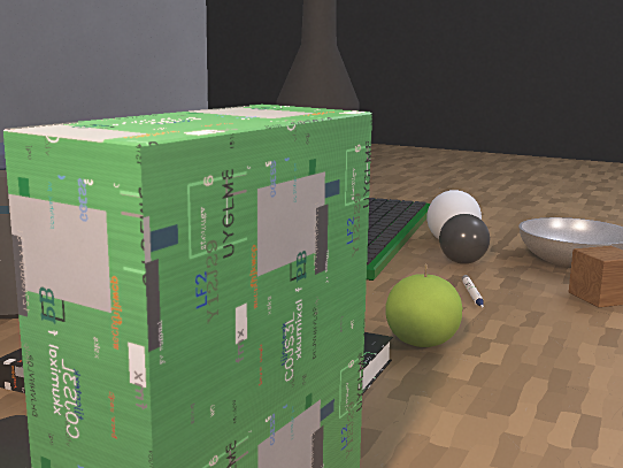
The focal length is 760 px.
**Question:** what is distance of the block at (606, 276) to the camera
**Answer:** 70.9 centimetres

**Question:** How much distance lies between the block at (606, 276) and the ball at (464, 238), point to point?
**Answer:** 16.3 centimetres

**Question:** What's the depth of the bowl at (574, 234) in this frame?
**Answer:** 91.6 centimetres

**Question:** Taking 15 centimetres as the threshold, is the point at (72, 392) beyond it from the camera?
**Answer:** Yes

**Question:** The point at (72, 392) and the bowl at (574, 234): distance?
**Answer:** 77.1 centimetres

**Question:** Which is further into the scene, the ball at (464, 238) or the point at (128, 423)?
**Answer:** The ball at (464, 238)

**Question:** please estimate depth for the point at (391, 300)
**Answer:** 60.6 centimetres

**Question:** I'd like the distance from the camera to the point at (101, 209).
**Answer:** 23.3 centimetres

